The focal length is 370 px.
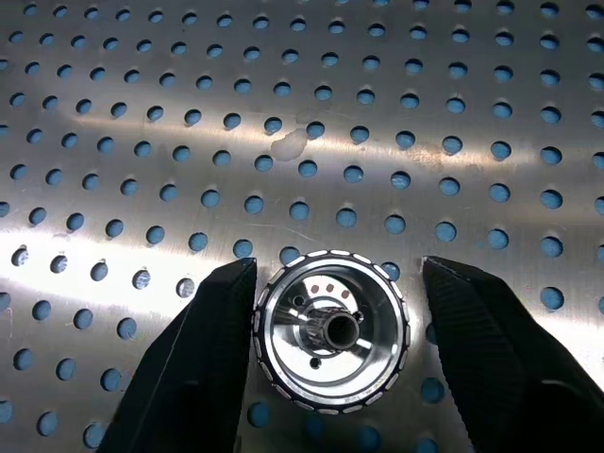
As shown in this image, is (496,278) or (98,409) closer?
(496,278)

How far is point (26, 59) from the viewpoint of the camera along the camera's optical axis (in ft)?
0.563

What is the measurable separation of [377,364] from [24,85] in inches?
7.36

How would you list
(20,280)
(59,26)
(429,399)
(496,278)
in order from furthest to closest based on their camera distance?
(59,26) > (20,280) > (429,399) > (496,278)

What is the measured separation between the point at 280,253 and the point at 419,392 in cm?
6.1

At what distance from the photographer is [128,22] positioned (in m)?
0.173

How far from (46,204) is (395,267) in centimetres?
13.1

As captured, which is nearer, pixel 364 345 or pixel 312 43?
pixel 364 345

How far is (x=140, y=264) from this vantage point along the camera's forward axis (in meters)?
0.131

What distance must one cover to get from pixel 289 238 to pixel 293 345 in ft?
0.133

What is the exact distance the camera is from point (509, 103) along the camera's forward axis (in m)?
0.143

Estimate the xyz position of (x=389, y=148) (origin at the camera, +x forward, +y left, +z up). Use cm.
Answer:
(14.0, -3.5, 2.9)

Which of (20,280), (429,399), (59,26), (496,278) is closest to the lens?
(496,278)

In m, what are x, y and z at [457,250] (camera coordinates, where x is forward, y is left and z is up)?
(0.125, -0.054, -0.008)

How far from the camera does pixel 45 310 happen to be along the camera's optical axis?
13.0 centimetres

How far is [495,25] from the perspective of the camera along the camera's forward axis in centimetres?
15.8

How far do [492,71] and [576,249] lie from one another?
3.02 inches

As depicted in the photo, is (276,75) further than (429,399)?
Yes

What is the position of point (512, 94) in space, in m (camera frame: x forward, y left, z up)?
(0.145, -0.085, 0.051)

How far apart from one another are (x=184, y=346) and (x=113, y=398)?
0.235 feet

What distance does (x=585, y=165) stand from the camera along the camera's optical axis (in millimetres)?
132

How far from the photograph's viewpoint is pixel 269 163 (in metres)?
0.143

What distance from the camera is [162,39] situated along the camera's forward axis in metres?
0.168
